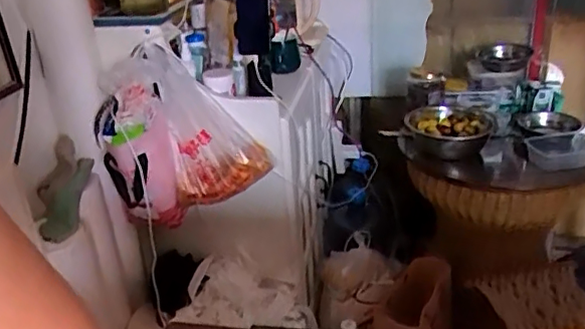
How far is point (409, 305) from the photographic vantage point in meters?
1.513

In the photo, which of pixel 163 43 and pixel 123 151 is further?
pixel 163 43

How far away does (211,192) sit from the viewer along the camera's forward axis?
4.105 ft

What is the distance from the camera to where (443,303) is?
1.526 meters

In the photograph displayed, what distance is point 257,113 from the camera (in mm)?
1327

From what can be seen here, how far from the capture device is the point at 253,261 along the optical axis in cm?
138.4

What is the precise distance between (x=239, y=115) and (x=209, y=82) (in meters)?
0.139

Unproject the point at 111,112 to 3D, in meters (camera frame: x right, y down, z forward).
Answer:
(-0.367, -0.105, 1.186)

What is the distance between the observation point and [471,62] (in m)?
1.790

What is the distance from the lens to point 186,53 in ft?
4.450

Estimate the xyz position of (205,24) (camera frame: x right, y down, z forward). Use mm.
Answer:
(-241, -389, 1625)

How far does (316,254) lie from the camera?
1.594 meters

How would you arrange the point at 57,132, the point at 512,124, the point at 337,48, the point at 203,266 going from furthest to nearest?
1. the point at 337,48
2. the point at 512,124
3. the point at 203,266
4. the point at 57,132

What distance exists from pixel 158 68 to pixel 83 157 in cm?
25.4

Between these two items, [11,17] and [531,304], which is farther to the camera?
[531,304]

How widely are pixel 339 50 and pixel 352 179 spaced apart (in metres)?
0.447

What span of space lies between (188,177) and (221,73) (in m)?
0.306

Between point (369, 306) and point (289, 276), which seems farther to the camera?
point (369, 306)

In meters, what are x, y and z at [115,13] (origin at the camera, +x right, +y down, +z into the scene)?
(-0.393, -0.335, 1.298)

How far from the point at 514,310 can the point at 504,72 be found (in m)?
0.652

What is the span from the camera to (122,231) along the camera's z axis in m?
1.309

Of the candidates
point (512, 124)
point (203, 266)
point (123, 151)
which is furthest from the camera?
point (512, 124)

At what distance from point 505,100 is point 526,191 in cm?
40.2
